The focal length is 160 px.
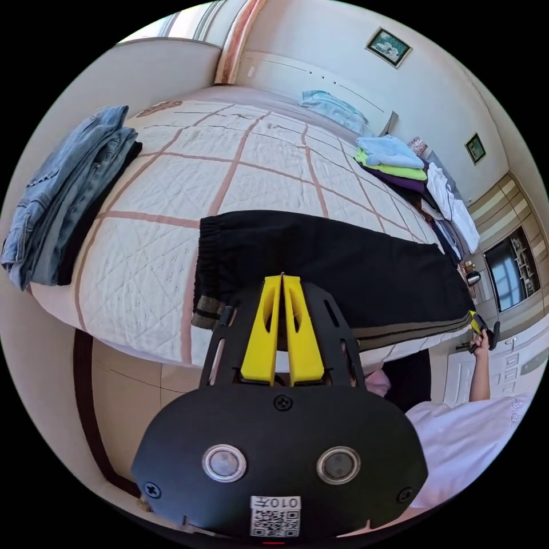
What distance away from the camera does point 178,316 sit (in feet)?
0.629

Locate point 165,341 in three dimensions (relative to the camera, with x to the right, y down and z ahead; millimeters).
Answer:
(-160, 88, 190)

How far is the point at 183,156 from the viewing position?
28.4 centimetres

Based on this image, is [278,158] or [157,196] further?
[278,158]

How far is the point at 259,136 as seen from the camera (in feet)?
1.340

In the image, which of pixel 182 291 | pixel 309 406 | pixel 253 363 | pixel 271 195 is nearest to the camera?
pixel 309 406

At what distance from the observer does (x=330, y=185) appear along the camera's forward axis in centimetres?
40.0

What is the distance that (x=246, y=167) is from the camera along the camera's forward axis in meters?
0.323

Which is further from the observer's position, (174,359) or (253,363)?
(174,359)

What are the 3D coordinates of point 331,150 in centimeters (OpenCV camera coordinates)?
(25.5, -59.1, 55.7)

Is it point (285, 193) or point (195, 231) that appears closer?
point (195, 231)

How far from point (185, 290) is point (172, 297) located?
0.019 metres

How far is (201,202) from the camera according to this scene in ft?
0.795

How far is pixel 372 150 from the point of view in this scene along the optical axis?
23.01 inches

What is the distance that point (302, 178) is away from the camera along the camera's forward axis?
1.216 feet

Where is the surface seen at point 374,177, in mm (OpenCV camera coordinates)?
(498, -518, 612)

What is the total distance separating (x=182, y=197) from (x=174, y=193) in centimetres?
2.2

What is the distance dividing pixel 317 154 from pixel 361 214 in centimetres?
30.4

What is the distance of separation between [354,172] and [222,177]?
0.553m

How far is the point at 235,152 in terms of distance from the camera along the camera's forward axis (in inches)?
13.32

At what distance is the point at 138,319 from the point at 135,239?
12.1cm

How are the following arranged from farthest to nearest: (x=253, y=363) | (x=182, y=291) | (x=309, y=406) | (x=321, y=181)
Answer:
(x=321, y=181), (x=182, y=291), (x=253, y=363), (x=309, y=406)

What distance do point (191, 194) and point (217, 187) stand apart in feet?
0.170
